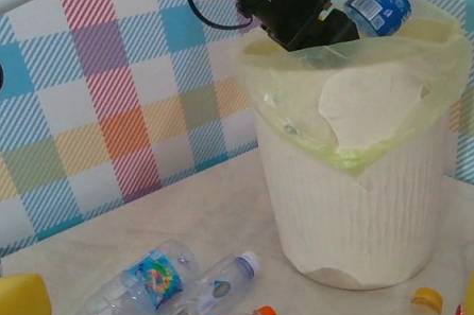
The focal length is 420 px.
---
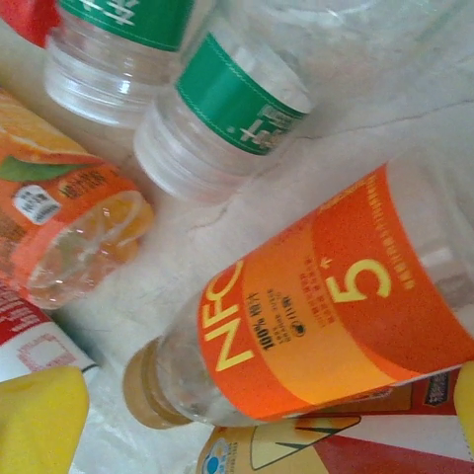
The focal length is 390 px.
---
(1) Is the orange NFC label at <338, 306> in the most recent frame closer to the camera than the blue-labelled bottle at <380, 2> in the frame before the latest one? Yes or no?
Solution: yes
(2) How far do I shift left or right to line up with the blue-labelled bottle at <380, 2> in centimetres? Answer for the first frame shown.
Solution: 13.6 cm right
